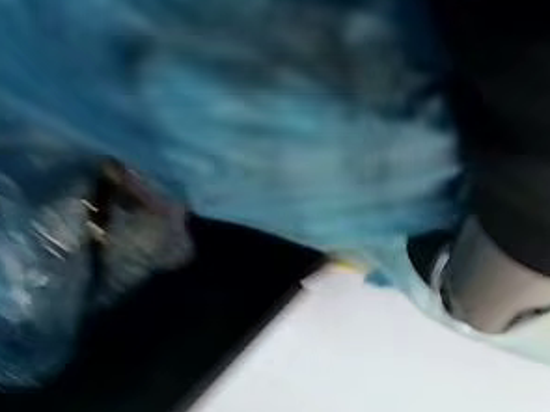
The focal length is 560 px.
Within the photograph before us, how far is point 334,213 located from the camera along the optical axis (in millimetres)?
102

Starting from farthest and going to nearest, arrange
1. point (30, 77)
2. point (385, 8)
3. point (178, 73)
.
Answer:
1. point (30, 77)
2. point (178, 73)
3. point (385, 8)

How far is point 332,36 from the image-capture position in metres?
0.08

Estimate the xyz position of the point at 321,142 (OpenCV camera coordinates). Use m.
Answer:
(0.008, -0.010, 0.092)

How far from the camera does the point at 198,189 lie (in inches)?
4.37

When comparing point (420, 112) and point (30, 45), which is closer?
point (420, 112)

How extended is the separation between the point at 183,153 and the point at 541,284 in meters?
0.07

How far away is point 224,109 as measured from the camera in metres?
0.09

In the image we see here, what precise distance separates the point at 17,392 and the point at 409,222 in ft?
0.70

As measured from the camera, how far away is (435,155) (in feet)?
0.28

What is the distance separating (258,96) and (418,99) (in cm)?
2.5

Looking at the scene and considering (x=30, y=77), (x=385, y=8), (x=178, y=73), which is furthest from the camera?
(x=30, y=77)

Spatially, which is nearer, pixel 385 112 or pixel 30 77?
pixel 385 112

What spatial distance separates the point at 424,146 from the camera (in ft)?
0.28

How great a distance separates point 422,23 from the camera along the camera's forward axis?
0.07 metres

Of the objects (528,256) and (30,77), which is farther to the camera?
(30,77)

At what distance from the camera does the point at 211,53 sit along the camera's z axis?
90mm

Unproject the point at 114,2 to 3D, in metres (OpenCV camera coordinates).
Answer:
(-0.023, -0.030, 0.095)

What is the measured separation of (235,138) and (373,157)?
0.074 feet

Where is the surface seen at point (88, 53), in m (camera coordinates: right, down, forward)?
(-0.030, -0.025, 0.105)

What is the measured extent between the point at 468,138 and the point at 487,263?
2.5cm

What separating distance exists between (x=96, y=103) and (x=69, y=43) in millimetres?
11

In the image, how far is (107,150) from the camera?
0.13 meters
